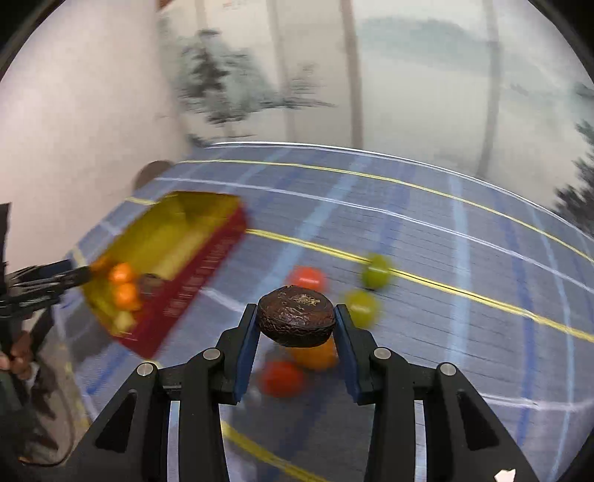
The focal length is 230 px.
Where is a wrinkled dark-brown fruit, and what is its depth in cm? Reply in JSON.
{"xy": [293, 315], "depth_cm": 10.2}
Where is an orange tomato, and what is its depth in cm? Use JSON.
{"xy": [126, 297], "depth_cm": 22.3}
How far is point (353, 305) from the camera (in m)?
0.18
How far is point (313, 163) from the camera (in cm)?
46.6
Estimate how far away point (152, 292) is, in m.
0.23
